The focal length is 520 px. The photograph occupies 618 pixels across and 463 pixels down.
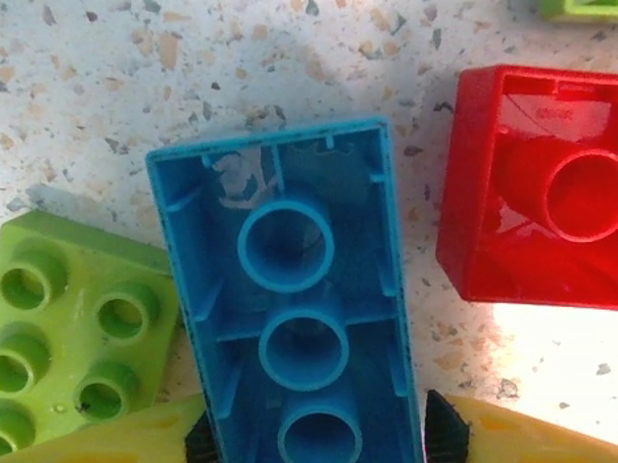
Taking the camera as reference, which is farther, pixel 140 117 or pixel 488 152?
pixel 140 117

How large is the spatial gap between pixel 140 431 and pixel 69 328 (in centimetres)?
2.5

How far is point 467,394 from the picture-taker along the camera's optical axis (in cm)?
10.1

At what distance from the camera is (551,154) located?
69mm

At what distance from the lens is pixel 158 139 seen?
8.9 cm

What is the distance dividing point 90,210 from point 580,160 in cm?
8.1

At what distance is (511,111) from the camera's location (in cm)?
8.4

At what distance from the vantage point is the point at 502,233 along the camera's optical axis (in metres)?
0.083

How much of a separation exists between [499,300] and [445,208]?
21mm

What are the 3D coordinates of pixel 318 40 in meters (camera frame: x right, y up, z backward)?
(0.002, 0.031, -0.084)

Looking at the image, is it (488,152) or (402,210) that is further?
(402,210)

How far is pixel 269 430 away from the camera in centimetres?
9.3

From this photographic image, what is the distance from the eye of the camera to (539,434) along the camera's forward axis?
0.072 meters

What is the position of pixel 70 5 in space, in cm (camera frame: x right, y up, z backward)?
(-3.8, 3.6, -8.3)

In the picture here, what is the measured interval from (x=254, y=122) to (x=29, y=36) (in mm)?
39

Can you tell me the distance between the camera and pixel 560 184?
0.075 m
